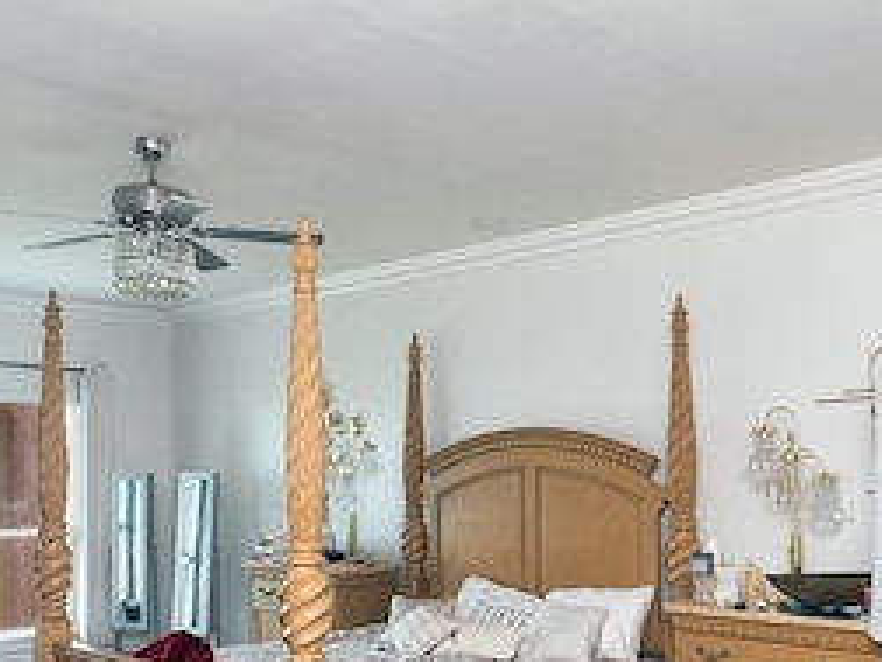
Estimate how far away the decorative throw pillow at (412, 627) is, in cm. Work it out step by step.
Endpoints: (383, 631), (454, 631)
Actual span ≈ 35.5 cm
Span in the image = 454 - 383 = 71 px
Focal length ≈ 1050 px
Depth = focal length * actual span / span in the image = 1050 * 35.5 / 71 = 525.0 cm
